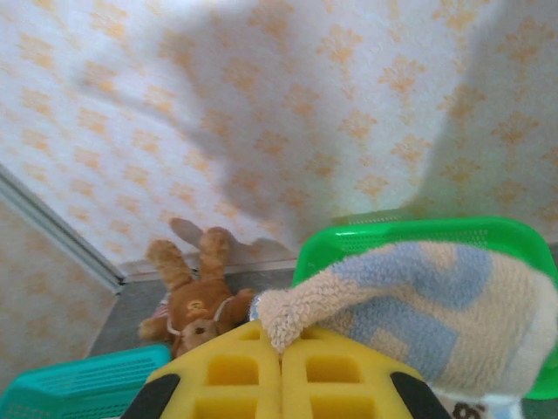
deeper object, pixel x=333, y=221 vs pixel x=235, y=363 = pixel x=333, y=221
which nearer pixel x=235, y=81 or pixel x=525, y=374 = pixel x=525, y=374
pixel x=366, y=69 range from camera = 45.7 cm
camera-to-pixel x=275, y=308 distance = 8.0 cm
